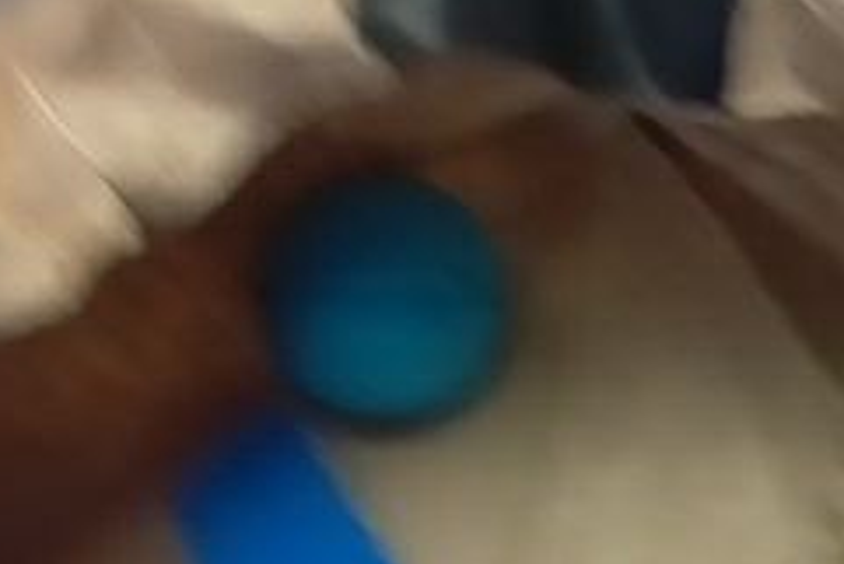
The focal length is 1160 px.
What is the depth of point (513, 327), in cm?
19.8
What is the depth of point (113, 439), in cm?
20.8
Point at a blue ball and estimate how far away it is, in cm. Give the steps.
Location: (390, 299)
Endpoints: (386, 176), (386, 429)
Apparent span = 429 - 176 = 253 px
Actual span ≈ 4.0 cm
Distance from the camera = focal length * actual span / apparent span = 1160 * 4.0 / 253 = 18.3 cm
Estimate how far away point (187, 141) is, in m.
0.114
